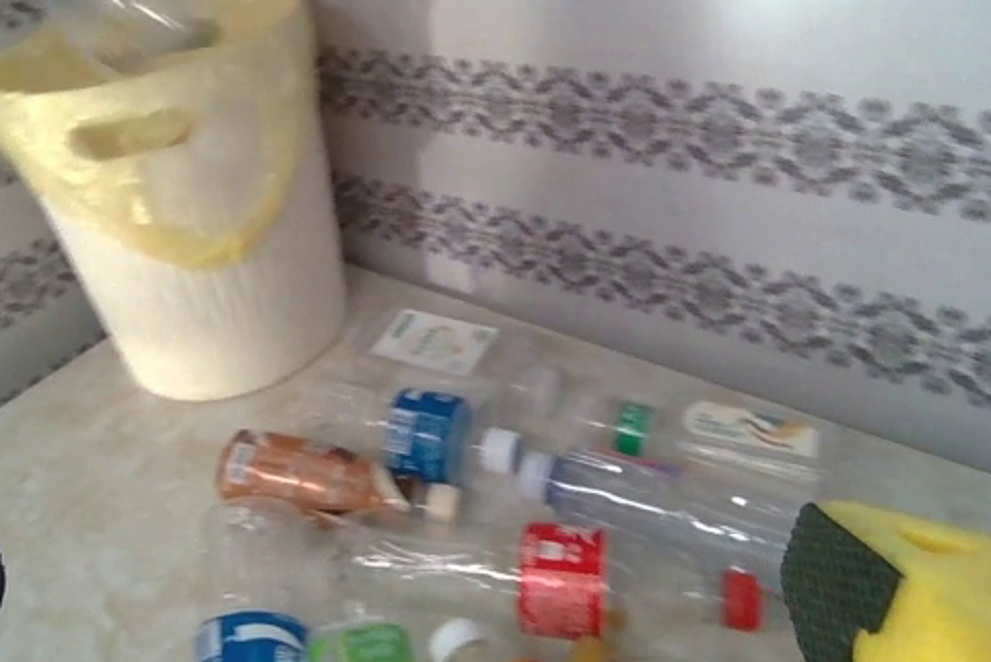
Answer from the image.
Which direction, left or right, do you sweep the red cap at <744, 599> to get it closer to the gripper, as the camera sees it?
Left.
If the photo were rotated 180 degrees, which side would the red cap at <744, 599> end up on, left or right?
Left.
